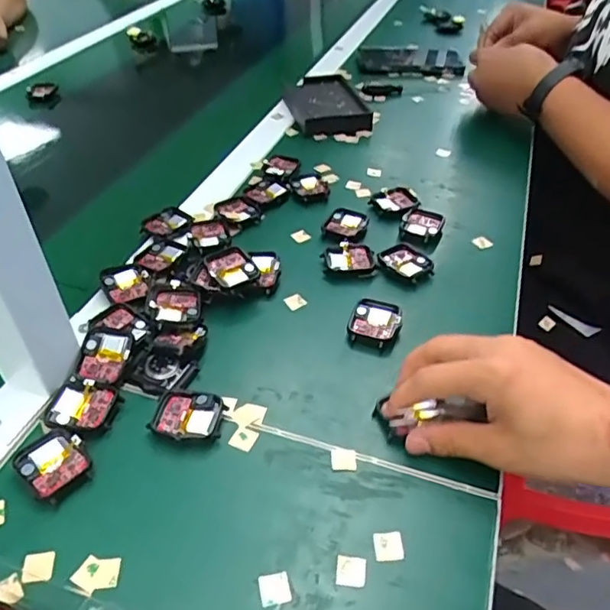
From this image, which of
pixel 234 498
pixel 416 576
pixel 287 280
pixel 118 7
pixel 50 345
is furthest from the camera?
pixel 118 7

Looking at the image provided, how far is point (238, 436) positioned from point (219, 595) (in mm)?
97

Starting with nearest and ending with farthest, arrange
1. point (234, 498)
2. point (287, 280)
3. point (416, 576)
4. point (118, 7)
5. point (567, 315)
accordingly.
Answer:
point (416, 576) → point (234, 498) → point (287, 280) → point (567, 315) → point (118, 7)

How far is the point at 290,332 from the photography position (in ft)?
1.452

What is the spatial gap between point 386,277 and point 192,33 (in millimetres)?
1200

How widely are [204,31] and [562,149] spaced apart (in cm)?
106.5

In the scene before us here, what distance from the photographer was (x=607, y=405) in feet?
1.016

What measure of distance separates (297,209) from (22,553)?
0.375 m

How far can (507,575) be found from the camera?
3.407 feet

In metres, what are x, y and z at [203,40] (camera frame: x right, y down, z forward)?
(-0.264, -0.691, 1.452)

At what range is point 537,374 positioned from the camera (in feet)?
1.044

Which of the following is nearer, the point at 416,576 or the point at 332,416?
the point at 416,576

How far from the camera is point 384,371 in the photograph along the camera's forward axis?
0.412 m

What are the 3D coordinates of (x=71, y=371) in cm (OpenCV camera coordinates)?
(-16.5, 4.7, 39.3)

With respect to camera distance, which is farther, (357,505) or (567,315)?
(567,315)

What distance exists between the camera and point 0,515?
325 millimetres

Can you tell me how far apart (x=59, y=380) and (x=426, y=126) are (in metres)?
0.644

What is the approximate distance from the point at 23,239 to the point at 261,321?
0.615 ft

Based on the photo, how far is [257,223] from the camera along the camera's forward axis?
54.9cm

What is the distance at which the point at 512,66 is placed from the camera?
63.4cm

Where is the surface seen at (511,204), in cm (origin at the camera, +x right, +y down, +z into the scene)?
(21.4, -10.4, 57.6)

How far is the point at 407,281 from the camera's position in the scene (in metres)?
0.483

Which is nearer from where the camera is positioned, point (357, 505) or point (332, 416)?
point (357, 505)
